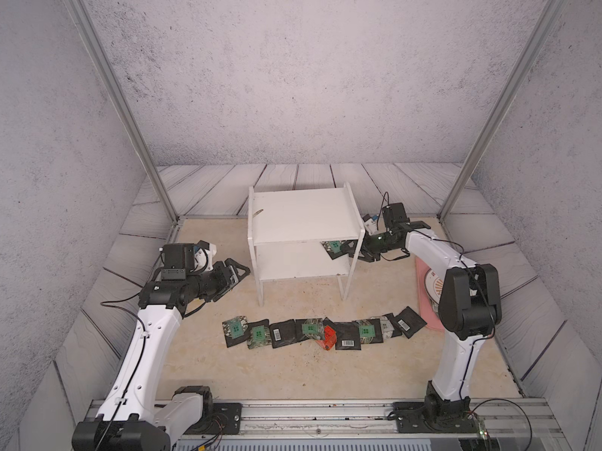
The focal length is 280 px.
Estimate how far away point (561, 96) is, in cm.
71.6
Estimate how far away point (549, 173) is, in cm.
75.2
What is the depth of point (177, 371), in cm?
83.2
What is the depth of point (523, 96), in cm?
83.6
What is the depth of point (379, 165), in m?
1.090
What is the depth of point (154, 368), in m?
0.443
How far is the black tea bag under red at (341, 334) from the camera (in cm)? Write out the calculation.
True size ≈ 8.9 cm
Edge pixels: (341, 320), (341, 349)
Size in the image = 349 - 320 = 29 px
Depth = focal length · true size / size in the image = 280 · 8.9 / 29 = 85.9 cm
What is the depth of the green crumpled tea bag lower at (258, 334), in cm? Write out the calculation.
True size ≈ 8.5 cm
Edge pixels: (256, 320), (260, 347)
Size in the image = √((260 - 256)² + (347 - 320)²) = 27 px
Depth = focal length · true size / size in the image = 280 · 8.5 / 27 = 88.1 cm
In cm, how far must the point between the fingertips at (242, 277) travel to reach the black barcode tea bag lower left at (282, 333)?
25.7
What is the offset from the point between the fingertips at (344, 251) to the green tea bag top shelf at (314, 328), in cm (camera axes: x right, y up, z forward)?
-10.1, -24.3, -3.0
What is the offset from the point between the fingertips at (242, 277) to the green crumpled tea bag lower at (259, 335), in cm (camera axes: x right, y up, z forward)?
3.2, -20.1, 12.4
